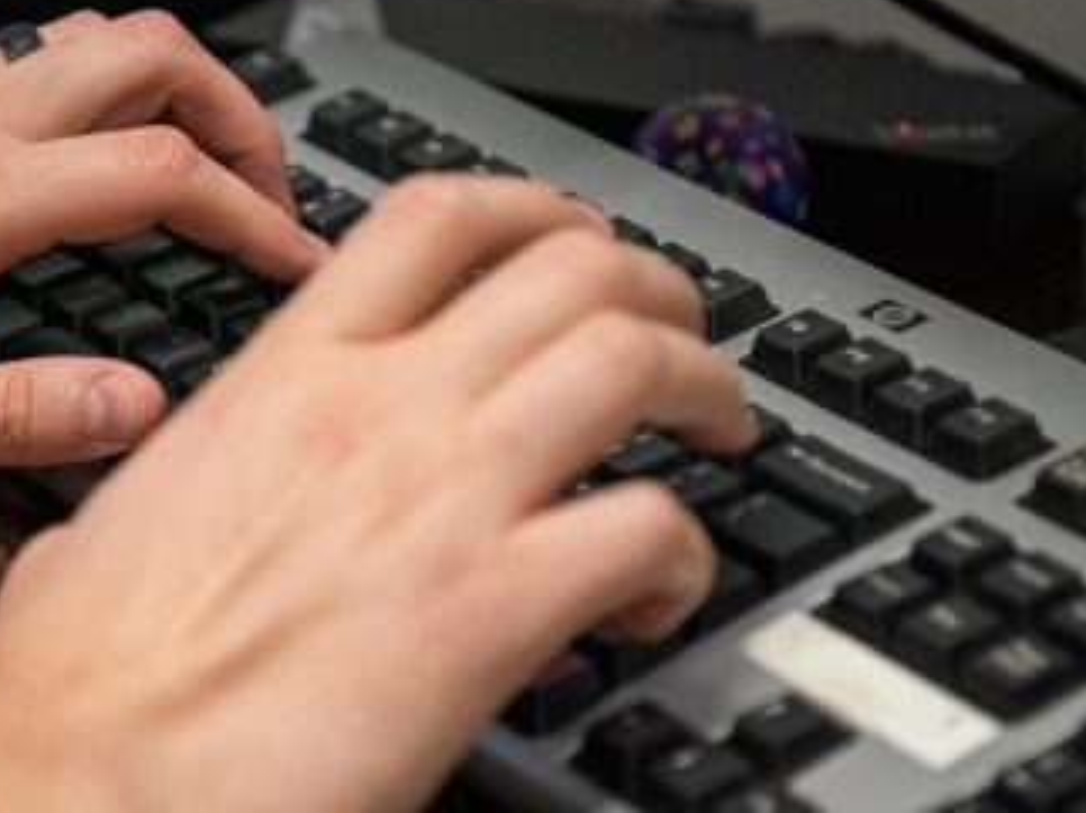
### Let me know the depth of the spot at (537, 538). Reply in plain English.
Looks like 76.1cm.

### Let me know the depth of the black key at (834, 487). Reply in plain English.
Looks like 81.7cm.

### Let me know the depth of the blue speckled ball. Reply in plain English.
Looks like 98.7cm.

